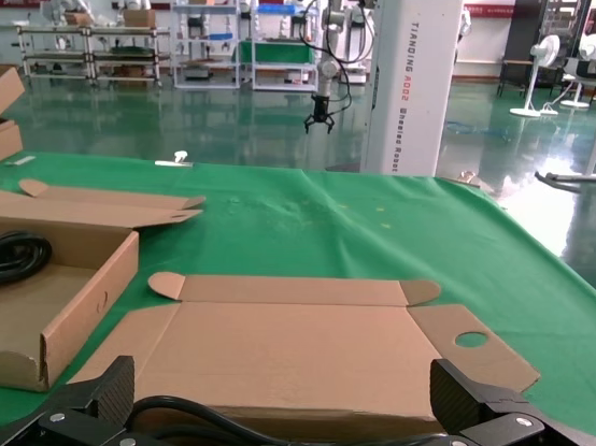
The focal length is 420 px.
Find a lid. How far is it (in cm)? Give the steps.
Position in the image: (288, 340)
Opposite edges: (114, 328), (521, 358)
Apparent size = √((521 - 114)² + (358 - 328)²) = 408 px
Actual size ≈ 34.4 cm
Distance from the camera = focal length · actual size / apparent size = 420 · 34.4 / 408 = 35.4 cm
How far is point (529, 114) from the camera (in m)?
4.205
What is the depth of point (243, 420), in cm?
25.4
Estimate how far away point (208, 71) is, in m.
5.384
